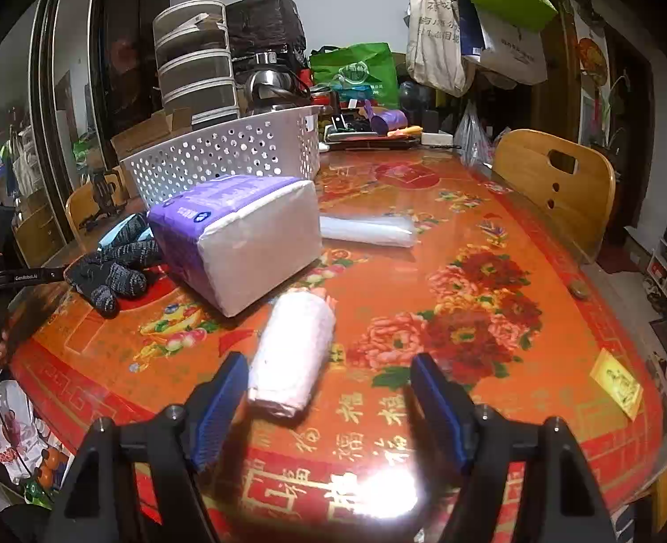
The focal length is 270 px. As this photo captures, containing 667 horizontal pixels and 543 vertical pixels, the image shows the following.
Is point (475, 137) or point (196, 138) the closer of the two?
point (196, 138)

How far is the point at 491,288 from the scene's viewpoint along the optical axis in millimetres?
177

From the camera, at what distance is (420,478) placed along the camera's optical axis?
8.6cm

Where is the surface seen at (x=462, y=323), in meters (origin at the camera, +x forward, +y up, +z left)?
(0.154, -0.032, -0.080)

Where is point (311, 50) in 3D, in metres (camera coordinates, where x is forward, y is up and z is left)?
(1.113, 1.193, 0.113)

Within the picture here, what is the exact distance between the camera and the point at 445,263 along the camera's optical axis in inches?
8.15

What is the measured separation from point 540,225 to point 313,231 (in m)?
0.269

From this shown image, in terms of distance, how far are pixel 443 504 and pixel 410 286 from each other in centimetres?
14.2

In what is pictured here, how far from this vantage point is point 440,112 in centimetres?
100.4

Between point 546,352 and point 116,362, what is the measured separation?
0.291 m

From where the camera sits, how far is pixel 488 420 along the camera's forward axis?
64 mm

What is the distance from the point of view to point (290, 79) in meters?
0.489

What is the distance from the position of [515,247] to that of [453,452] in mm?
225

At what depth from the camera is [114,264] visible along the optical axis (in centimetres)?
21.3

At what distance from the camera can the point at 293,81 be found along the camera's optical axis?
492 mm

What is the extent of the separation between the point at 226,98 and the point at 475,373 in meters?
0.864

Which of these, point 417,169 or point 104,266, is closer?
point 104,266

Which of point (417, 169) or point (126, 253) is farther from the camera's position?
point (417, 169)

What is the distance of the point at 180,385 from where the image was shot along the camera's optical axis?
132 millimetres

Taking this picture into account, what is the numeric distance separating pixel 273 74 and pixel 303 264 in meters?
0.518

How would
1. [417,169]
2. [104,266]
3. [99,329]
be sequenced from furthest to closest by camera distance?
[417,169]
[104,266]
[99,329]

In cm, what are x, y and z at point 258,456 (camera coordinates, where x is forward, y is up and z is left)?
(10.0, -8.4, 3.4)

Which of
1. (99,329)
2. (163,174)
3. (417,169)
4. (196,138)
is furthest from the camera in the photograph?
(417,169)
